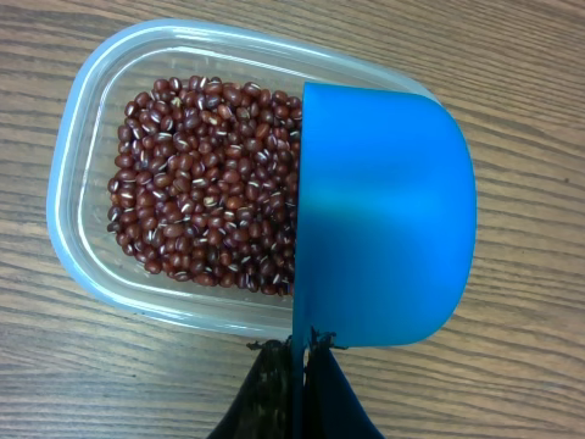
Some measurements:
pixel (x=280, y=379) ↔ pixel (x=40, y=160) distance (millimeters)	201
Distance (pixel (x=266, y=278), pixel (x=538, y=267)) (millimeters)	182
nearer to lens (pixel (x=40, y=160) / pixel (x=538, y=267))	pixel (x=40, y=160)
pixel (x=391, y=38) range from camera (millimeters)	239
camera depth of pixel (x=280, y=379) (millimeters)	71
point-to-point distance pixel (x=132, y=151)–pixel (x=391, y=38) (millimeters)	167
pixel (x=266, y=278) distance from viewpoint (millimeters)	180
